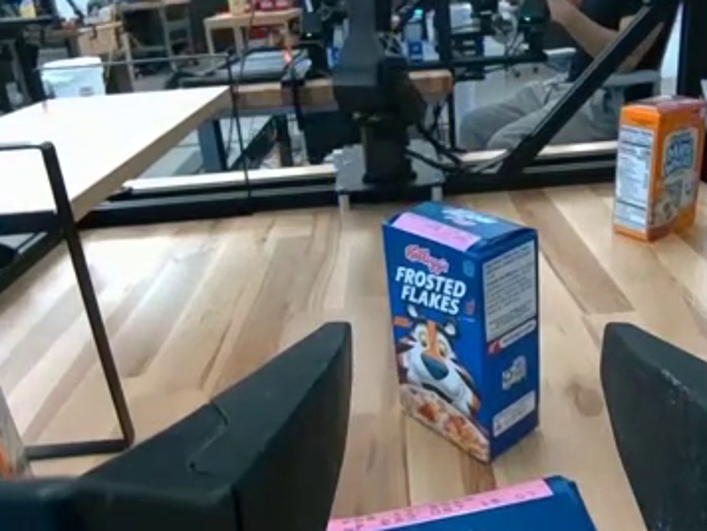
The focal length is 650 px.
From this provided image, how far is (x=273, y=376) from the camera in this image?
84 mm

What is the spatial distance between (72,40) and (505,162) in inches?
152.96

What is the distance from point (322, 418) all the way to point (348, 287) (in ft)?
1.546

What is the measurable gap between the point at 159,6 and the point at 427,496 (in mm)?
4171

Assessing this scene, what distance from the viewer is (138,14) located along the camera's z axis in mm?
4009

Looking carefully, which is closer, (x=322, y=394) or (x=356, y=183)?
(x=322, y=394)

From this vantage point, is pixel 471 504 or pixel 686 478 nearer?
pixel 686 478

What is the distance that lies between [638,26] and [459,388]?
53.3 cm

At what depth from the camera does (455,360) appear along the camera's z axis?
1.073ft

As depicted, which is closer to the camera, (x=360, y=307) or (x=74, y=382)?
(x=74, y=382)

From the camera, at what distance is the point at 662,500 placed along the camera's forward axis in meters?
0.082

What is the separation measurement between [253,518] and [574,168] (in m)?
0.747

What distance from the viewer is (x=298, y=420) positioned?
3.02 inches

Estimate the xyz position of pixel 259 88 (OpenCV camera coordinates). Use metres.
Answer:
(-0.257, -0.492, 1.813)

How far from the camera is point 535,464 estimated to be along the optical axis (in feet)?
1.095

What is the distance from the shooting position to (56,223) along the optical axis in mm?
337

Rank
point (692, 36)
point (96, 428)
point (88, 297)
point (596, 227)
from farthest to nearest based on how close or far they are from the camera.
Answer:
point (692, 36), point (596, 227), point (96, 428), point (88, 297)

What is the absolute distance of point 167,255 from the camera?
26.62 inches

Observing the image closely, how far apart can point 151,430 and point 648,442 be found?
0.368 metres

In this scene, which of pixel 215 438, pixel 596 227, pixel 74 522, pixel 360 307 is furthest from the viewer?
pixel 596 227

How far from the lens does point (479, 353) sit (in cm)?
30.9

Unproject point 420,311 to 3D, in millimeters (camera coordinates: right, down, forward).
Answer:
(36, 24, 340)

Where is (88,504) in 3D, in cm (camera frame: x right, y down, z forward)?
(-1.5, 1.4, 4.0)
